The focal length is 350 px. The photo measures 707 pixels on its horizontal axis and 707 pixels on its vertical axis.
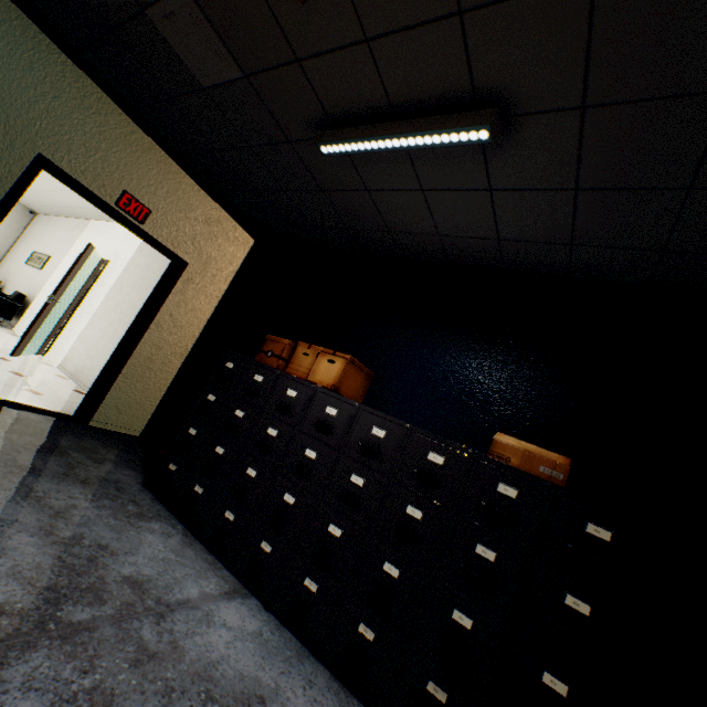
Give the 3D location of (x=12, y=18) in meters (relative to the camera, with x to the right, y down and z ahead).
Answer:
(-2.64, -2.60, 2.74)

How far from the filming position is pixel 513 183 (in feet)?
7.29

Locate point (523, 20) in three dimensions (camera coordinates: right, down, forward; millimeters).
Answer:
(705, -1386, 1471)

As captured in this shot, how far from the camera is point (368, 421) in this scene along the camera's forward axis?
7.54 feet

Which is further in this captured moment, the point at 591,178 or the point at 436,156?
the point at 436,156

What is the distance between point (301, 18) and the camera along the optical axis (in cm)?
186

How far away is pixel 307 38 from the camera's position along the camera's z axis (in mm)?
1946

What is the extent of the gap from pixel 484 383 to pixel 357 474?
1.25 metres

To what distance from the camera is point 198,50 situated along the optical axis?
7.70ft

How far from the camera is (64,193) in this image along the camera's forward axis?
7.32 meters

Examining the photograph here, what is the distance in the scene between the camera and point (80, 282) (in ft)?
27.5

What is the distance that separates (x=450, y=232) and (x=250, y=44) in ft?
6.06

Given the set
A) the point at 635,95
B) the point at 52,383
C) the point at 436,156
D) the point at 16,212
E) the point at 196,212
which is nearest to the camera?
the point at 635,95

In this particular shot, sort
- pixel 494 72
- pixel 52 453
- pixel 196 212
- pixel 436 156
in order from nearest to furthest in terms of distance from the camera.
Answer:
pixel 494 72 < pixel 436 156 < pixel 52 453 < pixel 196 212

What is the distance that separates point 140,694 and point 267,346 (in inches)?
90.6

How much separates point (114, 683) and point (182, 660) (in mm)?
288

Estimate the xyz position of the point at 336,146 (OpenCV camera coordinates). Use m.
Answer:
(-0.12, -1.43, 2.44)

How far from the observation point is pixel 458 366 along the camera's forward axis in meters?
2.90

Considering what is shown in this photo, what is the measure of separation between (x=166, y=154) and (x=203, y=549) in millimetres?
3892

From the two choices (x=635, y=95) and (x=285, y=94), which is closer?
(x=635, y=95)

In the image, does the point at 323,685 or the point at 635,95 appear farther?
the point at 323,685

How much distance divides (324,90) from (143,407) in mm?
3917

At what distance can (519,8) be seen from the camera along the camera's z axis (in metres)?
1.44
